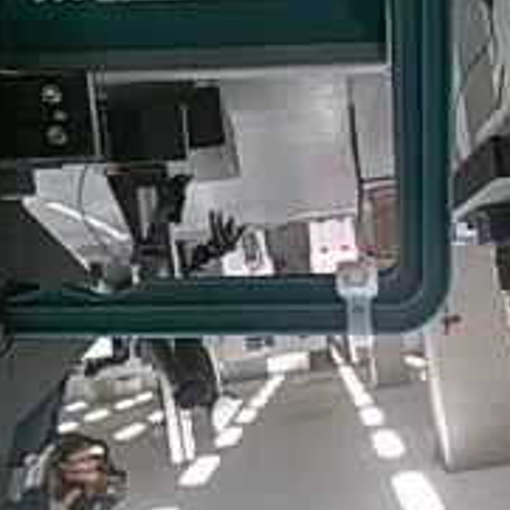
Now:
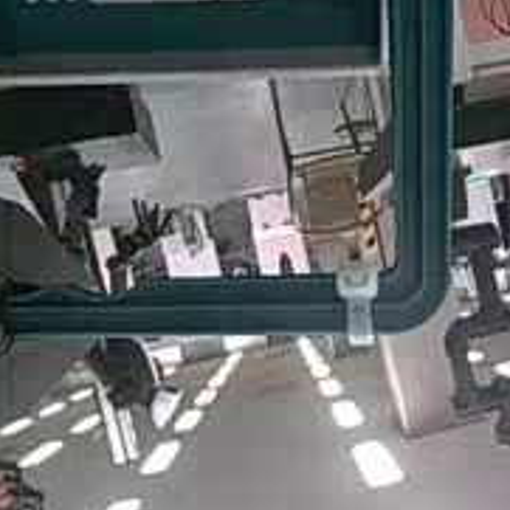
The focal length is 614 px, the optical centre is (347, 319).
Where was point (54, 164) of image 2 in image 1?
[142, 170]
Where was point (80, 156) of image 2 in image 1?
[167, 164]
